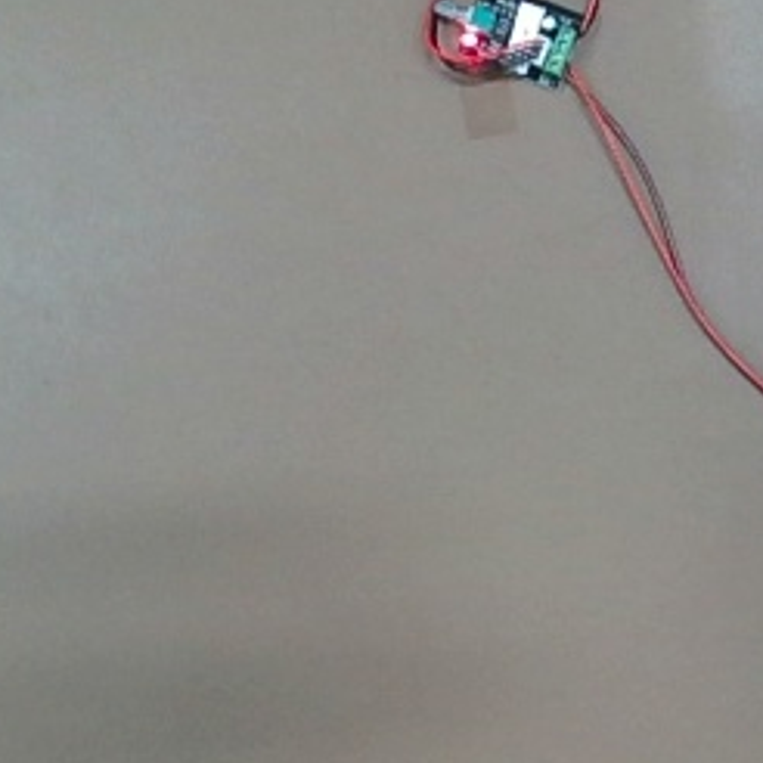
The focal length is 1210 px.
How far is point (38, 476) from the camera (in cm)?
59.2
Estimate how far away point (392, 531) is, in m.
0.586
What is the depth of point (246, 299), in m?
0.574
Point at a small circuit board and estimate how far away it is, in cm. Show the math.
Location: (513, 29)
Edges: (443, 4), (570, 54)
Size in pixels = √((570 - 443)² + (54 - 4)²) = 136 px
True size ≈ 6.2 cm
Depth = focal length × true size / size in pixels = 1210 × 6.2 / 136 = 55.2 cm
